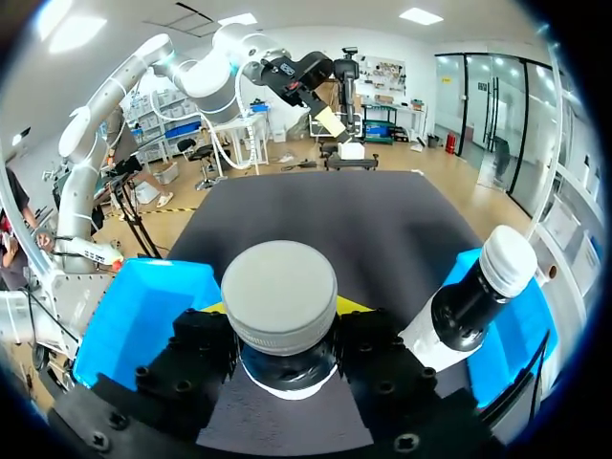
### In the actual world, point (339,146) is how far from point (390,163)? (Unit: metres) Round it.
0.85 m

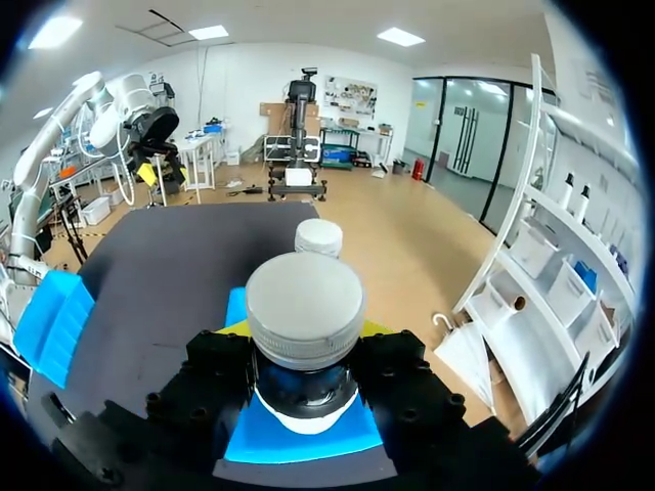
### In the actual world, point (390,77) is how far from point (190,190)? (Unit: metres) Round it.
4.34 m

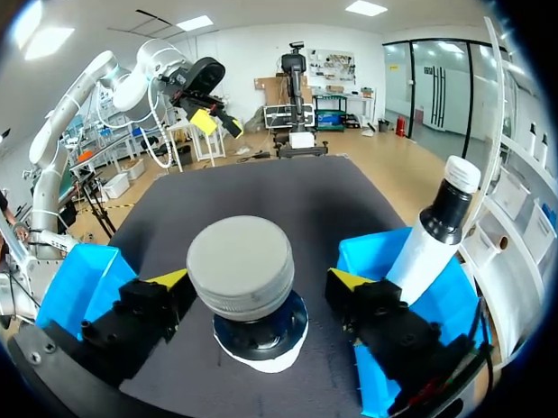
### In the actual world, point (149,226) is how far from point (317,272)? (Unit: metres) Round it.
0.38 m

